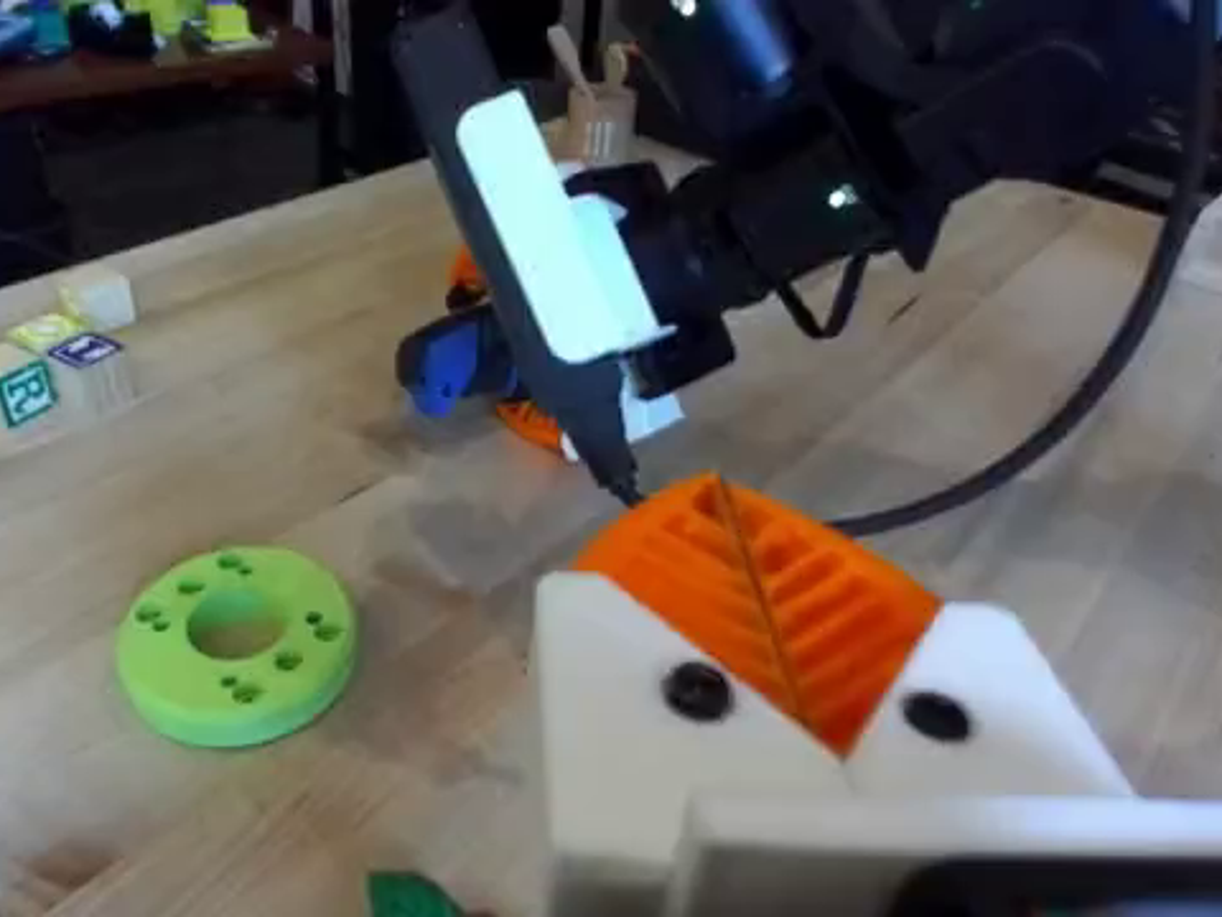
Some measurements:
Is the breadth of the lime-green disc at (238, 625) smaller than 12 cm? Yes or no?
yes
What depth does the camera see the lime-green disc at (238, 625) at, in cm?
around 37.8 cm
